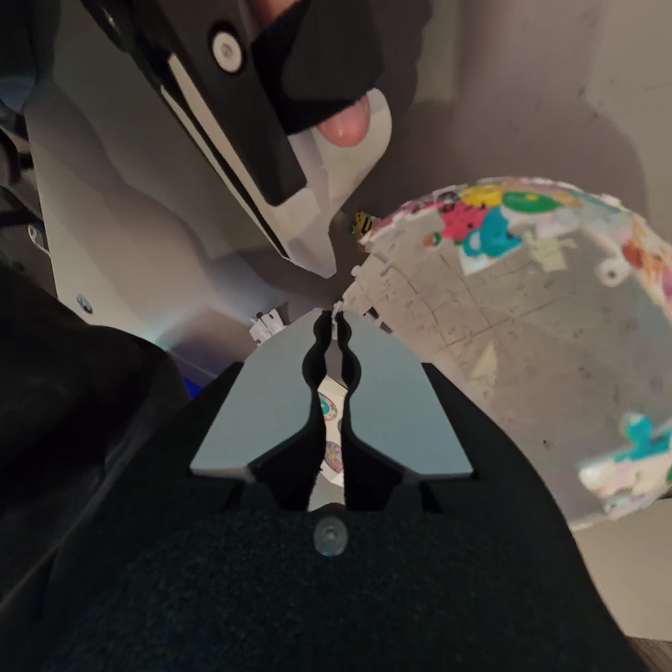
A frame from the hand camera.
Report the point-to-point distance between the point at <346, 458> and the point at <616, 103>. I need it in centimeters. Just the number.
17.3
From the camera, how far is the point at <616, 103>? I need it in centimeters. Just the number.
11.7
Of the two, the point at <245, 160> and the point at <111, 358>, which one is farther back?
point at <111, 358>
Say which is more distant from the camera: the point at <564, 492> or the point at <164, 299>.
point at <164, 299>
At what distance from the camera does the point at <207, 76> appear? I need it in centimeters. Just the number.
6.2
